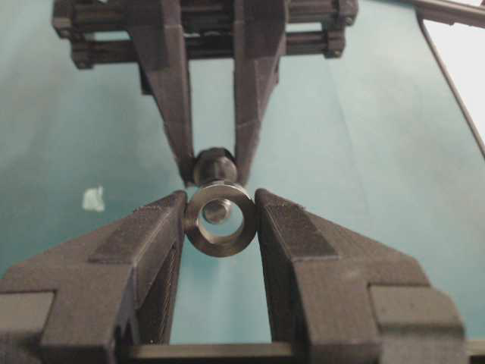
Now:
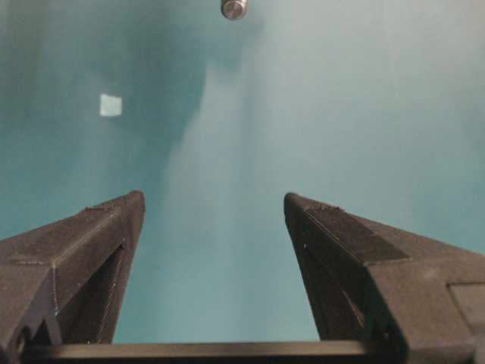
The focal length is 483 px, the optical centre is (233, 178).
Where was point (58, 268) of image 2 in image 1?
on the gripper
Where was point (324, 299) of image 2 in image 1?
on the gripper
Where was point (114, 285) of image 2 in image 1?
on the gripper
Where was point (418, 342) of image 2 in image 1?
on the gripper
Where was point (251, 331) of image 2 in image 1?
out of view
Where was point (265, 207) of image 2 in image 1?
out of view
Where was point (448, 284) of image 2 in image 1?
on the gripper
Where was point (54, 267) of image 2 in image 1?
on the gripper
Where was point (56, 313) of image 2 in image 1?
on the gripper
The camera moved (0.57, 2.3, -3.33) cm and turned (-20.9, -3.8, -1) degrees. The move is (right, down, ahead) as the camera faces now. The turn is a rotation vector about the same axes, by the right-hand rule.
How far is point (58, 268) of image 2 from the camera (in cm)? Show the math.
Match in image 1: it moves with the camera, so can't triangulate
Depth by eye: about 9.2 cm
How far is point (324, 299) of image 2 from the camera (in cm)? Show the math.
Match in image 1: it moves with the camera, so can't triangulate
Depth by eye: about 13.4 cm
